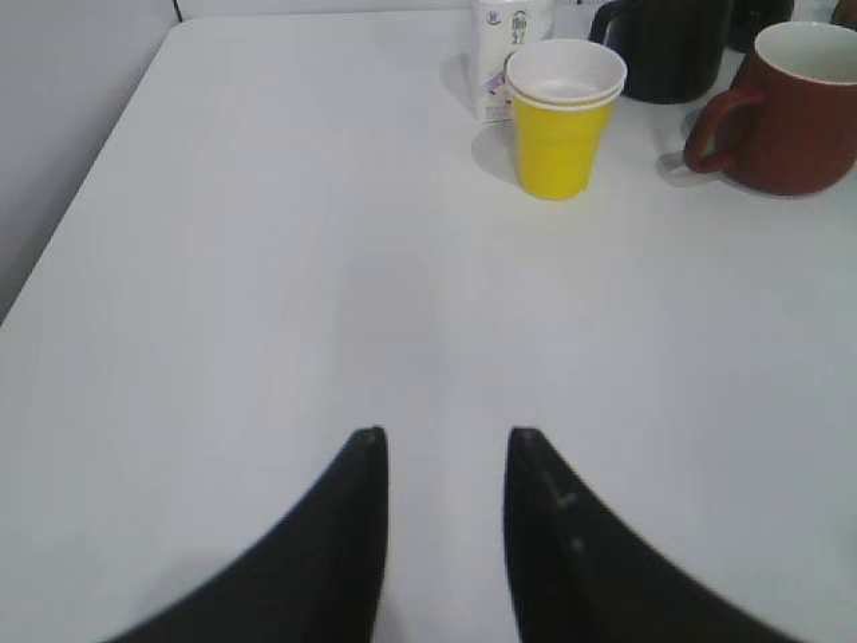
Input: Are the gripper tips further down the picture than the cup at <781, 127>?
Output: yes
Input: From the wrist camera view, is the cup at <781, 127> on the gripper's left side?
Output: no
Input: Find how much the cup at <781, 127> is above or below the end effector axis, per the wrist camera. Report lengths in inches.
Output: up: 1.1 inches
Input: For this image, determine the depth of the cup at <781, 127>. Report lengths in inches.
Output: 15.9 inches
